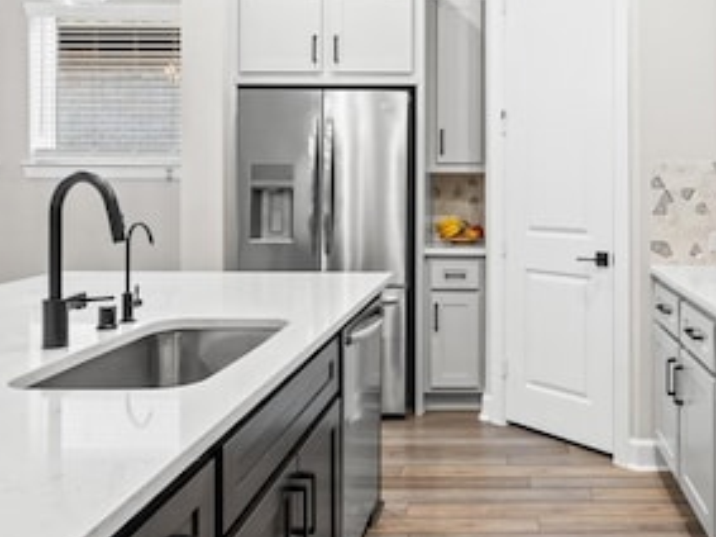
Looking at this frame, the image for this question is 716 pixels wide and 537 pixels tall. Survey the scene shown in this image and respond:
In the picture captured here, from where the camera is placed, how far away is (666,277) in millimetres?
3224

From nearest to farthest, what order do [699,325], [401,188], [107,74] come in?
[699,325] → [401,188] → [107,74]

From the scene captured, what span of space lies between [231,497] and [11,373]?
0.49 metres

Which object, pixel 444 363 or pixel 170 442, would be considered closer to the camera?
pixel 170 442

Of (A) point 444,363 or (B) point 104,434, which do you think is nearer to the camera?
(B) point 104,434

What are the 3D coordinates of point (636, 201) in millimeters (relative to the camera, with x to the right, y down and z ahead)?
(1231, -292, 3600)

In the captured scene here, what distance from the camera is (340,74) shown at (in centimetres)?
480

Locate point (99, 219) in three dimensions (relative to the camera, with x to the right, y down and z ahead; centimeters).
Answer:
(-162, -34, 592)

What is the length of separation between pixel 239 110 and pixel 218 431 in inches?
142

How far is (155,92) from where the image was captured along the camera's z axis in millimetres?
5833

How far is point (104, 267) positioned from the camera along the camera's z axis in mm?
5930

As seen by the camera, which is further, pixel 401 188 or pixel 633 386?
pixel 401 188

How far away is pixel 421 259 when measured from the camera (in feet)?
15.5

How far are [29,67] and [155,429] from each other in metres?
5.17

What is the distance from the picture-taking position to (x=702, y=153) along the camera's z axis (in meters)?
3.52

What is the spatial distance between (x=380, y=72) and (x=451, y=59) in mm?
437

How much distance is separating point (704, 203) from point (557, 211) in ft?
2.44

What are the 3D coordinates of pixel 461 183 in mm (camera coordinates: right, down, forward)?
(654, -532, 5257)

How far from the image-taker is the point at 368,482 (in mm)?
3069

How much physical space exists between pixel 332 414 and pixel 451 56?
9.63 ft

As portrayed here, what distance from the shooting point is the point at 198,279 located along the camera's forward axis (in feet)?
11.0

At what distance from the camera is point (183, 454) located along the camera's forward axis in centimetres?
127

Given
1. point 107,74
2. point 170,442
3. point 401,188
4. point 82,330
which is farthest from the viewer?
point 107,74
